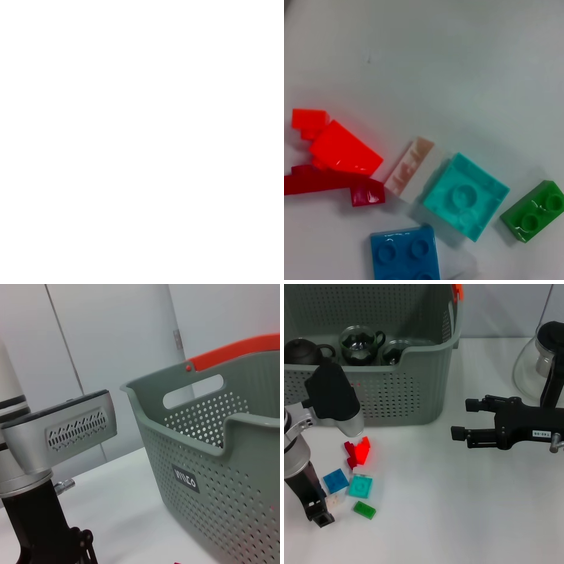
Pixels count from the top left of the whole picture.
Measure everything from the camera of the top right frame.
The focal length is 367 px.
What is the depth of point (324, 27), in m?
0.20
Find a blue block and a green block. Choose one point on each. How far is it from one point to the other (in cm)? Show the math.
Blue block: pixel (404, 253), depth ≈ 17.8 cm
Green block: pixel (535, 210), depth ≈ 18.6 cm
Gap in the image plane ≈ 6.9 cm
Depth gap = 18.6 − 17.8 = 0.8 cm
Total distance = √(gap in the image plane² + depth gap²) = √(6.9² + 0.8²) = 6.9 cm
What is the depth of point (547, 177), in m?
0.20
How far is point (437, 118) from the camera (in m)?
0.20
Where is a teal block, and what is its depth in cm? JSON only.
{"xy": [466, 196], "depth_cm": 18.4}
